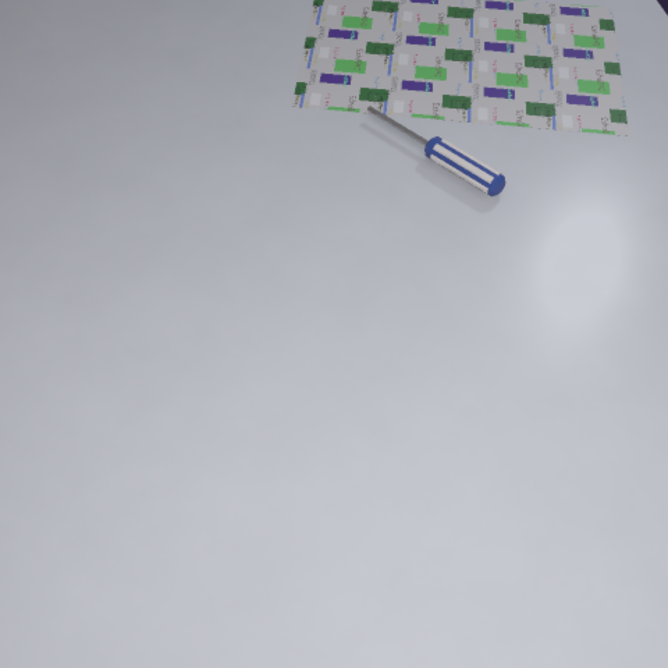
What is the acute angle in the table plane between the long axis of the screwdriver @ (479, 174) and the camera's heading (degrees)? 48 degrees
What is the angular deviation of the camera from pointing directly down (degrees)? 42 degrees
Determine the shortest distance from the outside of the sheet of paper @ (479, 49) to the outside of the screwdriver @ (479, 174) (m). 0.01 m
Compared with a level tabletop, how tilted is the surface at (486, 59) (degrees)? 0 degrees
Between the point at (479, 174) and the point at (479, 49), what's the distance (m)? 0.21 m
